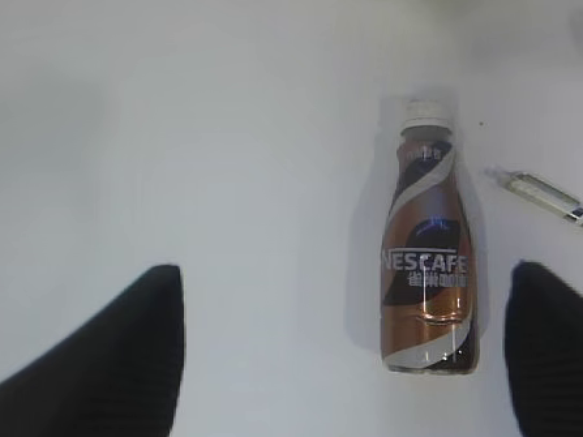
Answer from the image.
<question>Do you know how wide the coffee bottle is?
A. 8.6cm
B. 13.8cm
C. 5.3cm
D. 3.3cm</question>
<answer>C</answer>
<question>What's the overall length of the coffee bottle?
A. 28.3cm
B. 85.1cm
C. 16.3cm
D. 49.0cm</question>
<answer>C</answer>
